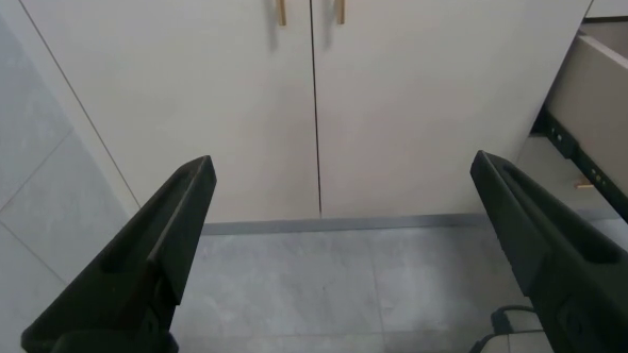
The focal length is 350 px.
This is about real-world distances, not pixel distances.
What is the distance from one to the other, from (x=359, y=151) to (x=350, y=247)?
0.33 meters

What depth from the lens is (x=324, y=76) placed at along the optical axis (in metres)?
0.57

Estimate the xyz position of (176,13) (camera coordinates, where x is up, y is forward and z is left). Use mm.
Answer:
(238, 504, 201)

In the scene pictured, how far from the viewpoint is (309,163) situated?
0.71m

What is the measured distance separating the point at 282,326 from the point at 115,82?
58.8 cm

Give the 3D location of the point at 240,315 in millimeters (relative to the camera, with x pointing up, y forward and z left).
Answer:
(-317, 785, 169)

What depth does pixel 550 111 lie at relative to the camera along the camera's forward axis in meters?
0.63

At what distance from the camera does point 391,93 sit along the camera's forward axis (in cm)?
59.8

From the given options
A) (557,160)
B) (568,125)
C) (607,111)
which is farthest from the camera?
(557,160)

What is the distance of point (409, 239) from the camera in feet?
3.02

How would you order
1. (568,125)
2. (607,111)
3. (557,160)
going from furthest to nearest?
1. (557,160)
2. (568,125)
3. (607,111)

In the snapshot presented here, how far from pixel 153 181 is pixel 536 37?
0.76 m

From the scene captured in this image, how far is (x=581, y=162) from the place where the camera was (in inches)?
21.87

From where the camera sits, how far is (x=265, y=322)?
0.77 metres

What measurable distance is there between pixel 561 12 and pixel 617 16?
9.1 centimetres

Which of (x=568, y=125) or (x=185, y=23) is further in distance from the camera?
(x=568, y=125)

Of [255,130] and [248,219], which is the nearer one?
[255,130]

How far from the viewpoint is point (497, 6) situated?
1.641 ft

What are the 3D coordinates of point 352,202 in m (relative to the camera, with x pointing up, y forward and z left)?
(-0.060, 0.796, -0.089)

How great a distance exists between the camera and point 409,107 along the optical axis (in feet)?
2.04

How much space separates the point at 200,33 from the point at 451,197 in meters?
0.62

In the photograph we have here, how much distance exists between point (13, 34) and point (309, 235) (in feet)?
2.35

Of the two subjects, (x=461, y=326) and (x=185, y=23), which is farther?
(x=461, y=326)
